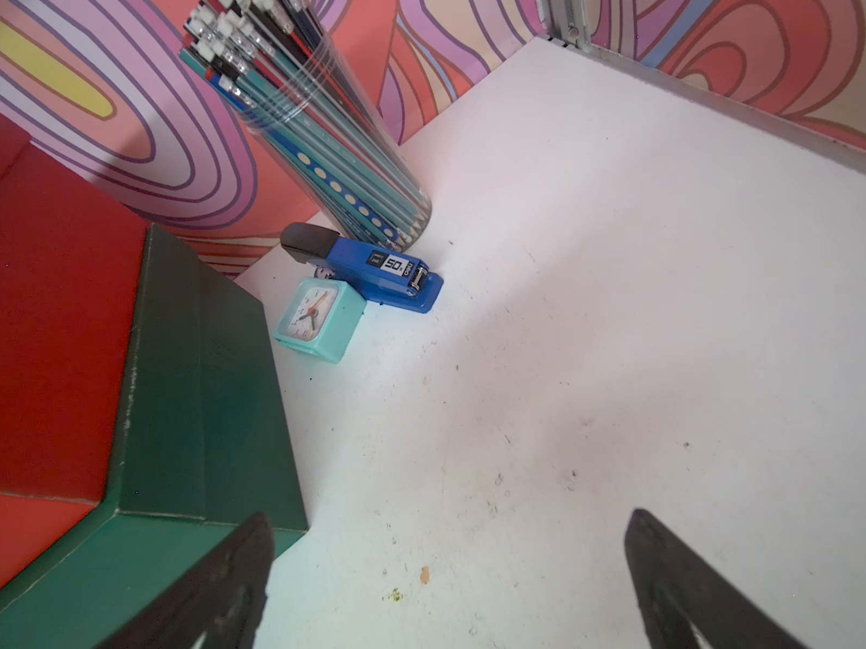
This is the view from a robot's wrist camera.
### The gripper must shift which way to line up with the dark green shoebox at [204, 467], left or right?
Pretty sure it's left.

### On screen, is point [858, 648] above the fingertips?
No.

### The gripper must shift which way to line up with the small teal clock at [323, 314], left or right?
Pretty sure it's left.

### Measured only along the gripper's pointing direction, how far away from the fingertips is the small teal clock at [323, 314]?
20.8 cm or so.

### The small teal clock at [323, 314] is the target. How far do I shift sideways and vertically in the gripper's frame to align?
Shift 10.9 cm left and 3.9 cm down.

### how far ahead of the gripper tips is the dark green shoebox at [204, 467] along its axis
Around 8.7 cm forward.

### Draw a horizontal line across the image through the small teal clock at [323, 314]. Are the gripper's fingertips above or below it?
In the image, the gripper's fingertips are below the small teal clock at [323, 314].

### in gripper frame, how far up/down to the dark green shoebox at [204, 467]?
It's 7.1 cm down.

